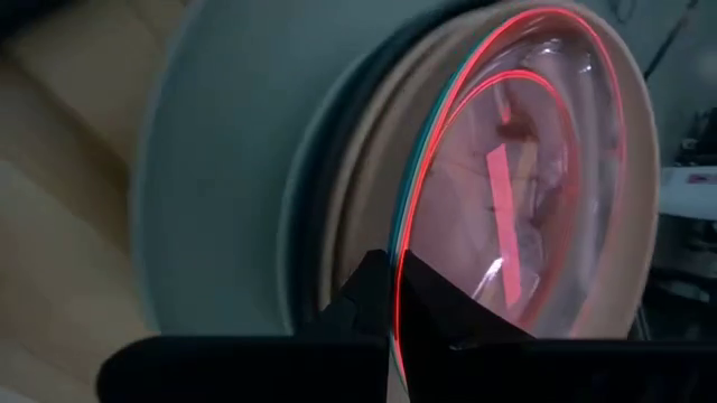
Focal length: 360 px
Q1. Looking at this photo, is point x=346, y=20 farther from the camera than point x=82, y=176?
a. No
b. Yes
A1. b

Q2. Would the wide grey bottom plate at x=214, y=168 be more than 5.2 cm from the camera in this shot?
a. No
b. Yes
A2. b

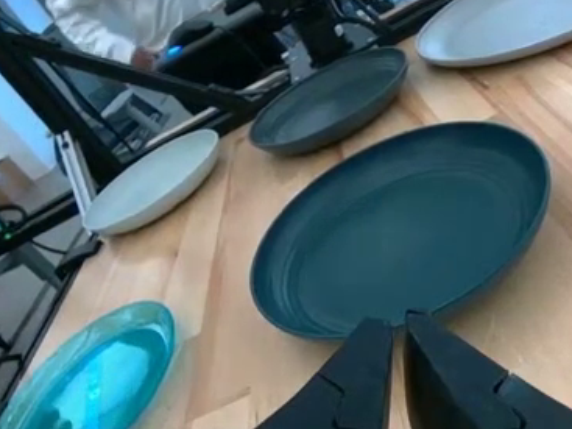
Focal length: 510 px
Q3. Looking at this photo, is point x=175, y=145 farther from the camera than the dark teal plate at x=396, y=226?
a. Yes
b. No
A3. a

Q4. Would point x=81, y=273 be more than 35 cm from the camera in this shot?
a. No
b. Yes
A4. b

